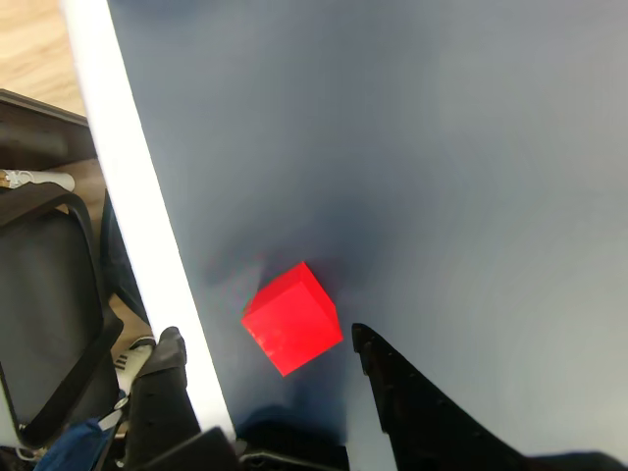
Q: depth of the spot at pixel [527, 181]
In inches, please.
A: 5.6 in
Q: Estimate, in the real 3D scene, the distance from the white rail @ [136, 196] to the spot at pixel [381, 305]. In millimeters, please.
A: 167 mm
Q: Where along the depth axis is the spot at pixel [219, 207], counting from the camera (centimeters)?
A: 14.7 cm
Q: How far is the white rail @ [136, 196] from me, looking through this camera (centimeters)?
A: 14.6 cm
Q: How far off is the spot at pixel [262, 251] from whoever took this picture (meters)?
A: 0.152 m
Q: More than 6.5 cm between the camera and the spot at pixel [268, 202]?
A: yes
